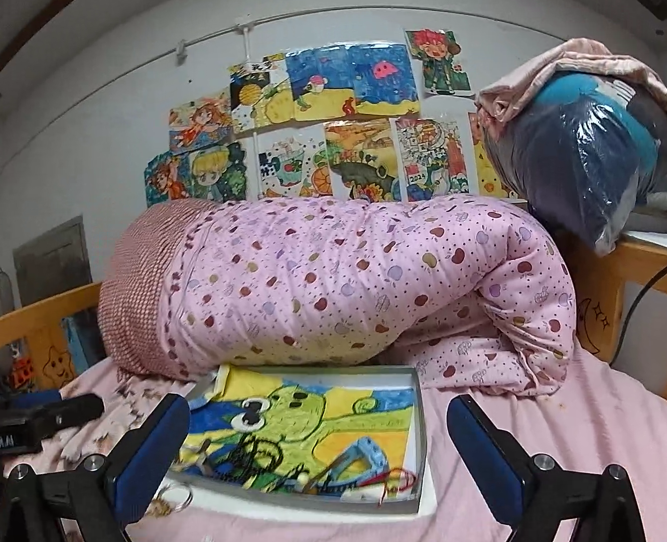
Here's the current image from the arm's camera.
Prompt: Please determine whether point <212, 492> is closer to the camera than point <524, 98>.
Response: Yes

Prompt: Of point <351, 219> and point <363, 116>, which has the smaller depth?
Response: Point <351, 219> is in front.

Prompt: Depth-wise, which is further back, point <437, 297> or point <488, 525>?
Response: Probably point <437, 297>.

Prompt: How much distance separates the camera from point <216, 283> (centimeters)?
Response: Close to 50 centimetres.

